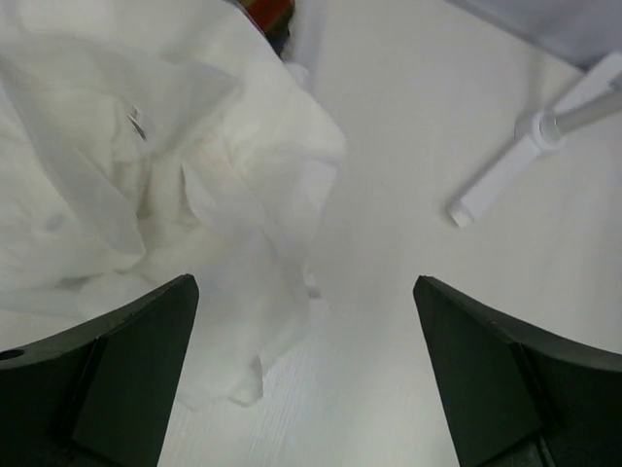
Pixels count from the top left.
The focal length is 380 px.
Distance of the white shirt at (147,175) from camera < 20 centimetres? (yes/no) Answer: no
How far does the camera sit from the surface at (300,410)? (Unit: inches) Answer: 14.8 inches
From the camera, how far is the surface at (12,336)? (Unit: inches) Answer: 12.8 inches
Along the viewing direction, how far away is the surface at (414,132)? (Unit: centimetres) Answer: 45.5 centimetres
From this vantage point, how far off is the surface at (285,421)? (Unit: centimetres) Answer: 37.1 centimetres
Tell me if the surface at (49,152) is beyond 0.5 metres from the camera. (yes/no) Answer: no
